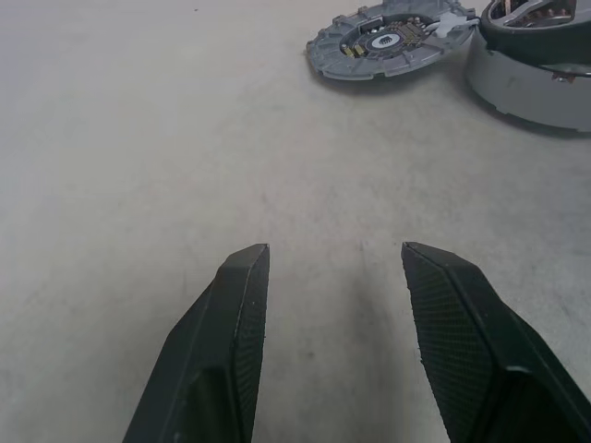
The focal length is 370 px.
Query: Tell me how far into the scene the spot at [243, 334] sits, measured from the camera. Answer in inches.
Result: 2.7 inches
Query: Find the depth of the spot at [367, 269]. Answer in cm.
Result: 12.2 centimetres
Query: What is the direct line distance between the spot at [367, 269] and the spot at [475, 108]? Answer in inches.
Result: 3.9 inches
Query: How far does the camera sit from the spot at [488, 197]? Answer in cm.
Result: 13.3 centimetres
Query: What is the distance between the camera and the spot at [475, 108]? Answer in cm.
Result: 16.5 centimetres
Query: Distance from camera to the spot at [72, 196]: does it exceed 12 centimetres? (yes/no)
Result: Yes
